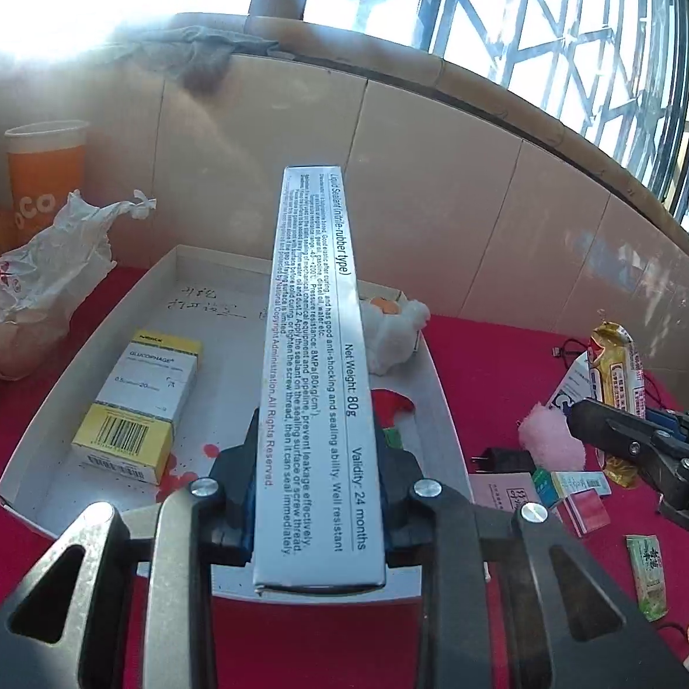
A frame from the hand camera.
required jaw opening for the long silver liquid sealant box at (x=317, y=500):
0.028m
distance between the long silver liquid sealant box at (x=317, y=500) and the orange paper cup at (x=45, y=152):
0.323m
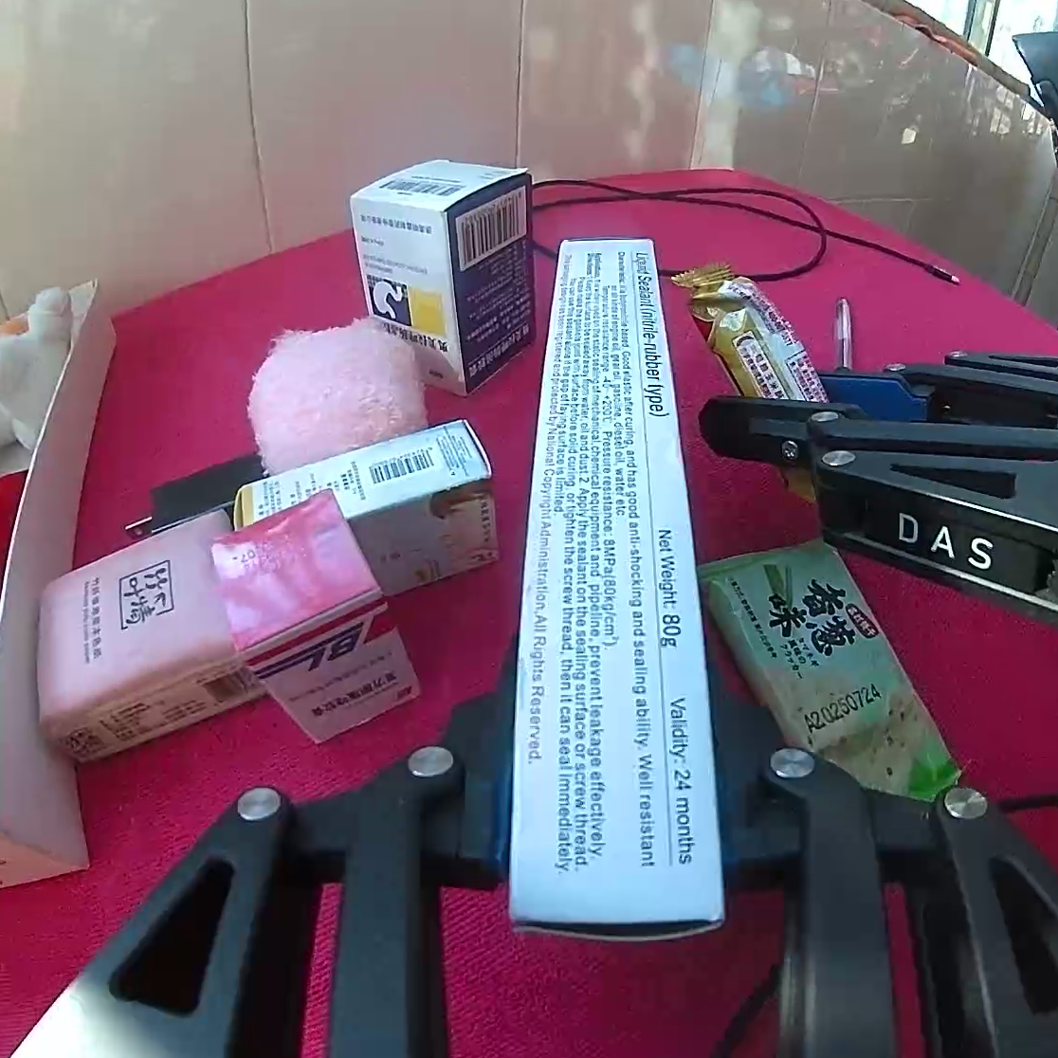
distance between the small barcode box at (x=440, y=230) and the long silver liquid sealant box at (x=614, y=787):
0.171m
